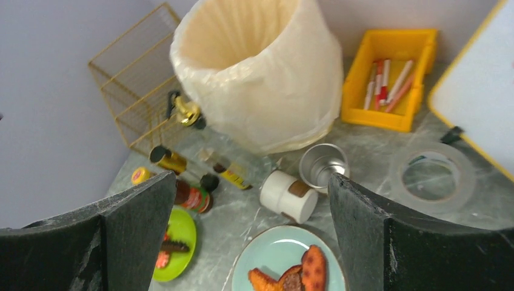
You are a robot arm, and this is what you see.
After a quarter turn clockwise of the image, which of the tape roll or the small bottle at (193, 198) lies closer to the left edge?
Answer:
the small bottle
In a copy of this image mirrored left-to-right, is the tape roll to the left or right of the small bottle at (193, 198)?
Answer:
left
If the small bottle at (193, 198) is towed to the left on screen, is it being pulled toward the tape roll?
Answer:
no
